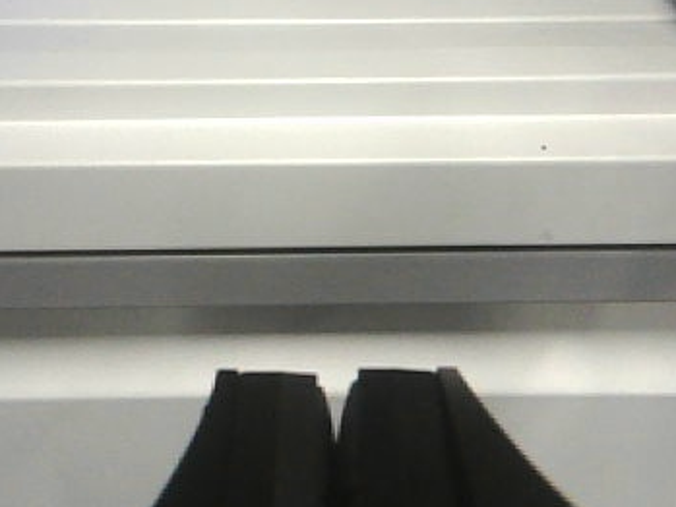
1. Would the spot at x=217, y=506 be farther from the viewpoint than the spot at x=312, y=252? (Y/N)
N
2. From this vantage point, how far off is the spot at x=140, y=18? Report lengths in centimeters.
29.0 centimeters
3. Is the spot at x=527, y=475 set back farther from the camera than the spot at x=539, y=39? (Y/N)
N
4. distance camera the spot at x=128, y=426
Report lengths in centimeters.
25.1 centimeters
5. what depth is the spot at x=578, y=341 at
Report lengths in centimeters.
25.2 centimeters
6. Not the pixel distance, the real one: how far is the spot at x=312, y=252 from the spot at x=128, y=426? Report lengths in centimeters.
7.1 centimeters
